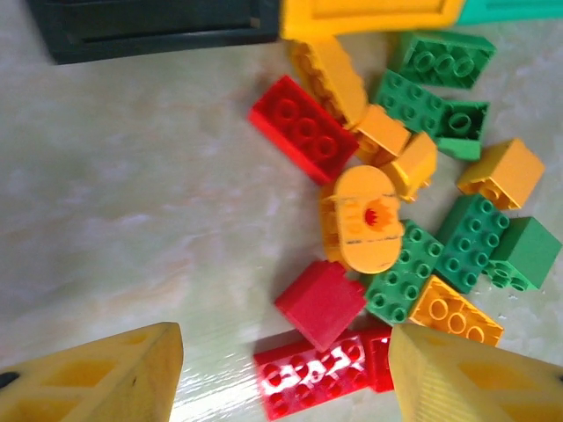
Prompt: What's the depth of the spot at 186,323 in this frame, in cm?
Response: about 20.1 centimetres

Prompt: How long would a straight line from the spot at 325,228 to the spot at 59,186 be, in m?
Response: about 0.157 metres

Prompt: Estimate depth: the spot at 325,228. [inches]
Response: about 8.7 inches

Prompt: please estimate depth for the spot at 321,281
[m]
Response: about 0.191 metres

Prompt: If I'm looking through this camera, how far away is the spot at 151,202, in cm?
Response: about 20.3 centimetres

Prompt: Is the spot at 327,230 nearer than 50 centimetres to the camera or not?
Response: yep

